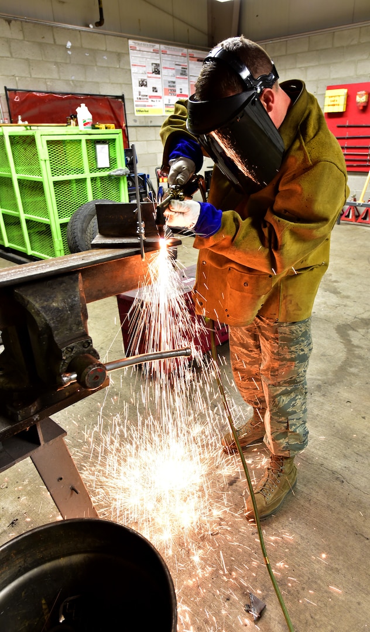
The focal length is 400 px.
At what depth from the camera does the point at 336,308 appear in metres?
4.08

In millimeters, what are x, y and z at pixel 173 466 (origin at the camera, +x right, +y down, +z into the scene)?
(-62, 812, 2164)

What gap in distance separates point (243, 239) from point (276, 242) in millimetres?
110

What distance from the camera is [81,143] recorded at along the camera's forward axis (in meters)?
4.80

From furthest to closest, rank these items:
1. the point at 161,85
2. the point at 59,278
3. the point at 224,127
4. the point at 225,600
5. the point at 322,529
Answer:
the point at 161,85
the point at 322,529
the point at 225,600
the point at 224,127
the point at 59,278

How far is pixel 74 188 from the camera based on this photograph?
5012mm

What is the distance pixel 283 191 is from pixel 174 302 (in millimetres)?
1621

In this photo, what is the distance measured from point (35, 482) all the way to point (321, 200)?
1.94 meters

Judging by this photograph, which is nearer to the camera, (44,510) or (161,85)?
(44,510)

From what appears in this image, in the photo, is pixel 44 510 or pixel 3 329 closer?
pixel 3 329

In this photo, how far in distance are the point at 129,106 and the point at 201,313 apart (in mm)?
6751

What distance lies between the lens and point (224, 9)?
849cm

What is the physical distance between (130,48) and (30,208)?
396 centimetres

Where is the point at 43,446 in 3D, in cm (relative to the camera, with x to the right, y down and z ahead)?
(-44, 41, 125)

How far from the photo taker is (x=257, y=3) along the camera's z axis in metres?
8.02

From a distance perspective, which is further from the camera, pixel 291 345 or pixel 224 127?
pixel 291 345

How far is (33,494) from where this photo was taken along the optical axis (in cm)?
204

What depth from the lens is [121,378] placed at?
304 cm

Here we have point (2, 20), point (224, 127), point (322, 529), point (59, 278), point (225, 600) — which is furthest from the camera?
point (2, 20)

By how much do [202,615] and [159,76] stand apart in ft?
28.4

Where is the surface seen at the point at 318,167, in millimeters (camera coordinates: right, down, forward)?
(432, -483, 1298)

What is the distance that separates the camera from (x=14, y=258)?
573 cm

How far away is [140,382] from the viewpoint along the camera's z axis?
9.78 ft
